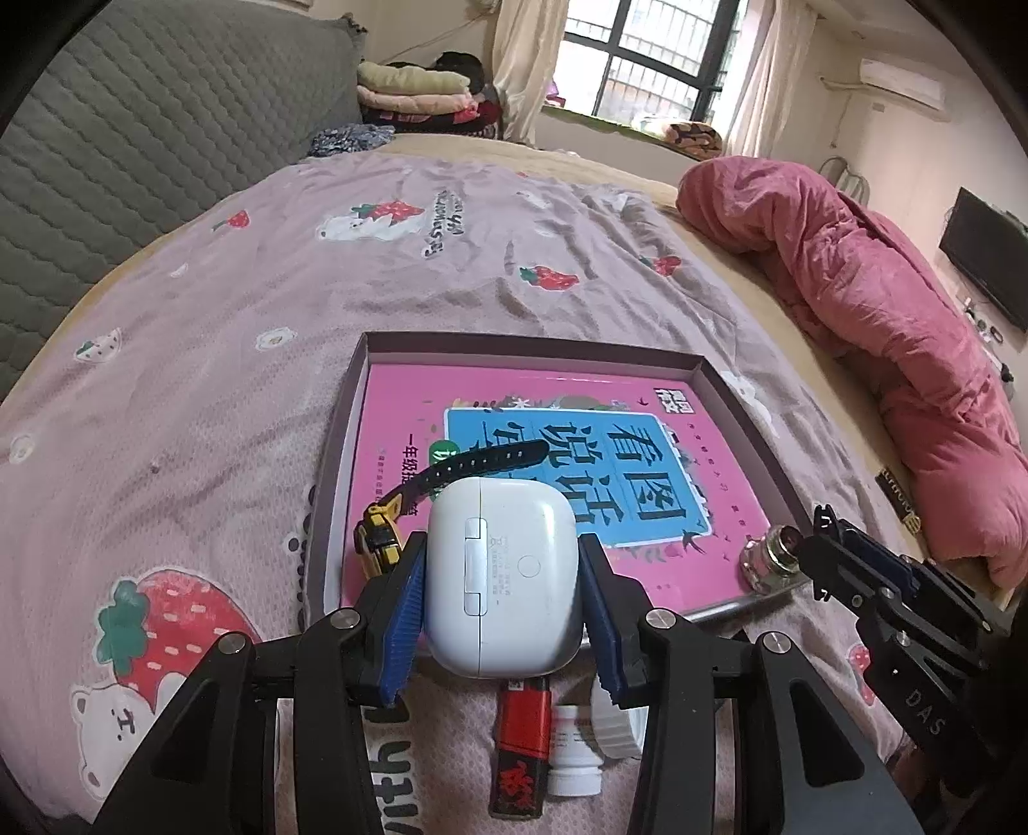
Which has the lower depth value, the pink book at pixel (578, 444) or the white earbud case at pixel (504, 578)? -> The white earbud case.
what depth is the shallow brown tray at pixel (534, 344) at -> 310 millimeters.
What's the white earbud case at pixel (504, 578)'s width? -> 41 millimeters.
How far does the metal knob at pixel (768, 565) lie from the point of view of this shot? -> 199 millimeters.
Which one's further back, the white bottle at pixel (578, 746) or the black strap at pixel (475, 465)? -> The black strap.
